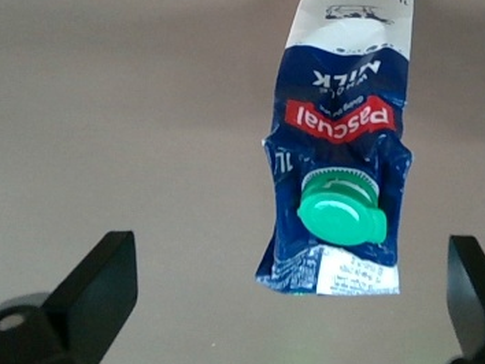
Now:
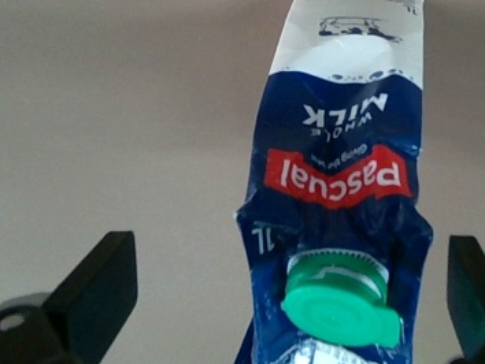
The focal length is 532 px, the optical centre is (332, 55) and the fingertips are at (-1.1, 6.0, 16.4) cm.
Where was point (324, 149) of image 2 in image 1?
[329, 103]
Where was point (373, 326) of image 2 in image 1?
[366, 226]
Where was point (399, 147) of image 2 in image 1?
[388, 99]
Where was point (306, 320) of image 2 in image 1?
[316, 225]
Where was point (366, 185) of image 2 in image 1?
[362, 124]
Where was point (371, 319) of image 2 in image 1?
[365, 220]
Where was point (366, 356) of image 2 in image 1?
[362, 255]
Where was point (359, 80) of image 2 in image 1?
[358, 52]
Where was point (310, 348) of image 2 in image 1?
[318, 253]
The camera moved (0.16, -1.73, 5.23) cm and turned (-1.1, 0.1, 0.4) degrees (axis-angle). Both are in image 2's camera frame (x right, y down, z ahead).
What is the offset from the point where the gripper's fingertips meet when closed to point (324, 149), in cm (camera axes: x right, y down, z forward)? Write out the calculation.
Same point in image 1: (329, 103)
Lens distortion: small
Corrected for the turn = (329, 103) rotated by (1.1, -0.1, -0.4) degrees = (328, 93)
Parallax in y = 93 - 149 = -56 px
Pixels from centre = 93 - 55 = 38 px
Depth = (focal length · move down - pixels from centre · move ahead) / parallax = (532 · (-1.73) - 38 · 5.23) / (-56) = (-920.36 - 198.74) / (-56) = -1119.1 / (-56) = 20.0 cm
Right of the camera = (x - centre x) · depth / focal length = (324 - 332) · 20.0 / 532 = -0.3 cm
Down from the camera = (y - centre y) · depth / focal length = (149 - 55) · 20.0 / 532 = 3.5 cm
From the fingertips = (right, down, depth) - fingertips = (-0.3, 3.5, 20.0) - (-1.1, 6.0, 16.4) = (0.8, -2.5, 3.6) cm
Between the fingers? no
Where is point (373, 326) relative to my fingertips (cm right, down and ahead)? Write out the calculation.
Same point in image 1: (366, 226)
Lens distortion: small
Corrected for the turn = (366, 226) rotated by (1.1, -0.1, -0.4) degrees = (366, 215)
Parallax in y = 215 - 326 = -111 px
Pixels from centre = 215 - 55 = 160 px
Depth = (focal length · move down - pixels from centre · move ahead) / parallax = (532 · (-1.73) - 160 · 5.23) / (-111) = (-920.36 - 836.8) / (-111) = -1757.16 / (-111) = 15.8 cm
Right of the camera = (x - centre x) · depth / focal length = (373 - 332) · 15.8 / 532 = 1.2 cm
Down from the camera = (y - centre y) · depth / focal length = (326 - 55) · 15.8 / 532 = 8.0 cm
From the fingertips = (right, down, depth) - fingertips = (1.2, 8.0, 15.8) - (-1.1, 6.0, 16.4) = (2.3, 2.0, -0.6) cm
Between the fingers? no
